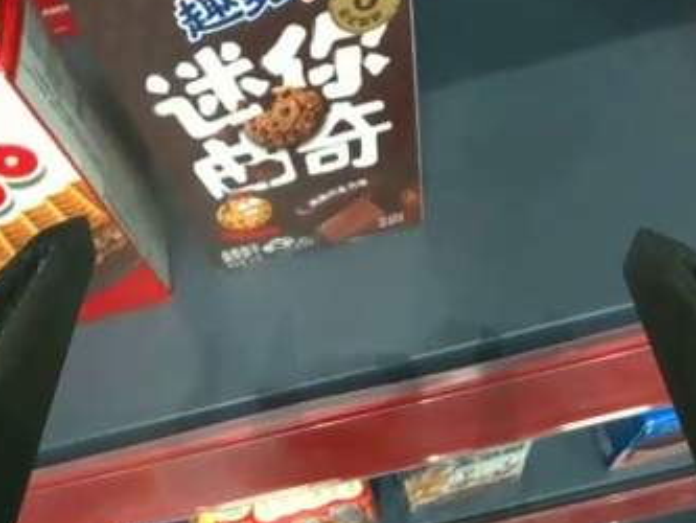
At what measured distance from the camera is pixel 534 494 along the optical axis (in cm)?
62.3

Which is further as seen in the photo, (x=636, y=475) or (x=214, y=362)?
(x=636, y=475)

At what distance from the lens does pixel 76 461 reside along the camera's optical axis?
0.844ft

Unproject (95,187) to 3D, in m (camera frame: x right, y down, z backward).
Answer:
(-0.082, -0.024, -0.219)

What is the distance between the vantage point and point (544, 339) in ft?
0.858

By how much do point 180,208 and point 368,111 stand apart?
11.4cm

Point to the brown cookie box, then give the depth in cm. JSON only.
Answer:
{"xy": [283, 80], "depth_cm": 20.9}

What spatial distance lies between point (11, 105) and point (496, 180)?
19.3cm

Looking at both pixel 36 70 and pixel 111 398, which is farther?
pixel 111 398

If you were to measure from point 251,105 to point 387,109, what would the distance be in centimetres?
4.6

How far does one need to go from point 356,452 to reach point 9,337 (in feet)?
0.636

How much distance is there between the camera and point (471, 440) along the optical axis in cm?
27.2

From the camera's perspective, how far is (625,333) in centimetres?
26.0

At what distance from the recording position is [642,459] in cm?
60.8

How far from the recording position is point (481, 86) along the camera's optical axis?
0.326 meters

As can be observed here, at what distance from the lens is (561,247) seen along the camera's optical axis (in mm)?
279

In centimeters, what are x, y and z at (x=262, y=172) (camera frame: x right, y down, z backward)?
(-3.0, -3.1, -24.1)

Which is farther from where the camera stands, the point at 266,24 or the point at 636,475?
the point at 636,475
